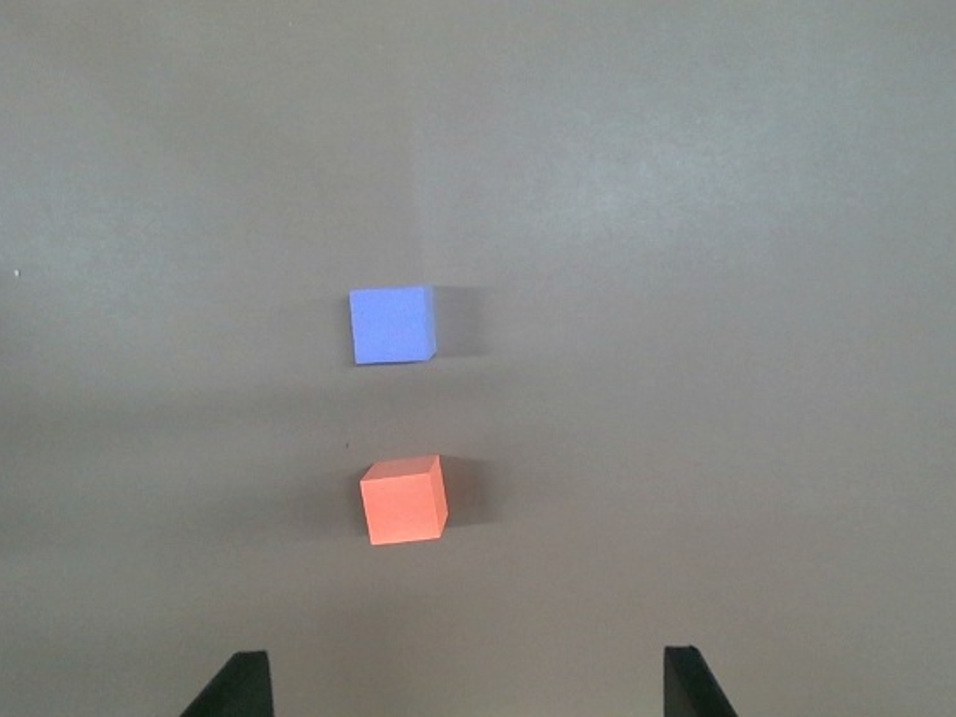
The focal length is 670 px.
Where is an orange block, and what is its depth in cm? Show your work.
Position in the image: (402, 490)
Edge pixels: (364, 505), (445, 495)
Size in the image = √((445 − 364)² + (505 − 495)²) = 82 px
Real size ≈ 7.0 cm
Depth = focal length × real size ÷ size in the image = 670 × 7.0 ÷ 82 = 57.2 cm
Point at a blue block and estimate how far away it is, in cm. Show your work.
Position in the image: (391, 317)
Edge pixels: (351, 327), (434, 323)
Size in the image = √((434 − 351)² + (327 − 323)²) = 83 px
Real size ≈ 6.8 cm
Depth = focal length × real size ÷ size in the image = 670 × 6.8 ÷ 83 = 54.9 cm
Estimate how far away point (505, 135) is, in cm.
56.5
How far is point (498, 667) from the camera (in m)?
0.683
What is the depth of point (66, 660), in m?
0.701
